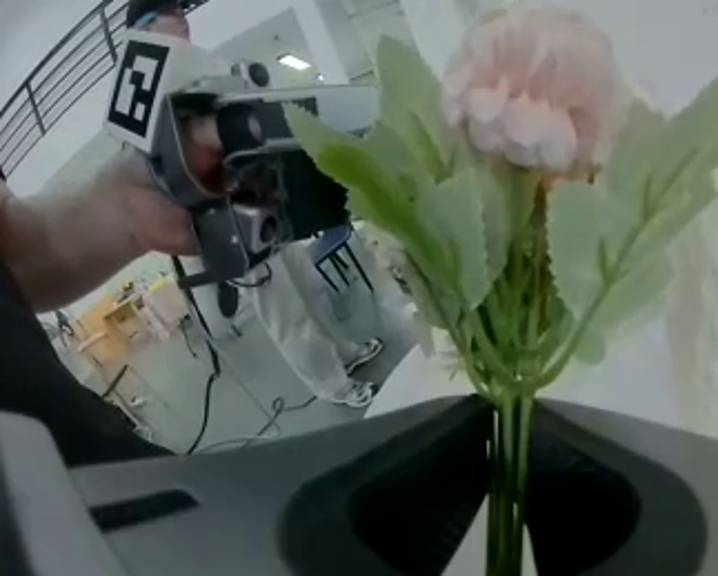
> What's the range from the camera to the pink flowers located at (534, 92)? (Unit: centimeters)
7.5
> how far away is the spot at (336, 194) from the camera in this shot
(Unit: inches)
9.1
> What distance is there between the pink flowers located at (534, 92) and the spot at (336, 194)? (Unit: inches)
6.6
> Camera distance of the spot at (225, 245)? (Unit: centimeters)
21.3
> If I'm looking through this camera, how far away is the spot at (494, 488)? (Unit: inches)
3.7
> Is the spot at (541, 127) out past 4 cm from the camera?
Yes.
